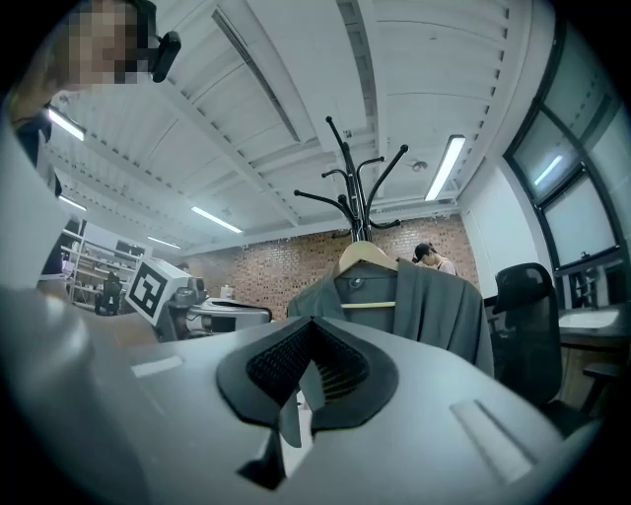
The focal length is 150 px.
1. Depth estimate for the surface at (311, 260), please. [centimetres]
~303.6 cm
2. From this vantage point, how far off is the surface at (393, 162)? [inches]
~13.5 in
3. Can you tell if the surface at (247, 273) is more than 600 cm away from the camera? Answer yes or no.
No
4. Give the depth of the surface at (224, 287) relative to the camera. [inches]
~126.1 in
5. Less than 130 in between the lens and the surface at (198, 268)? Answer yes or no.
No
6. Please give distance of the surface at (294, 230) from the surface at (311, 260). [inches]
~33.1 in
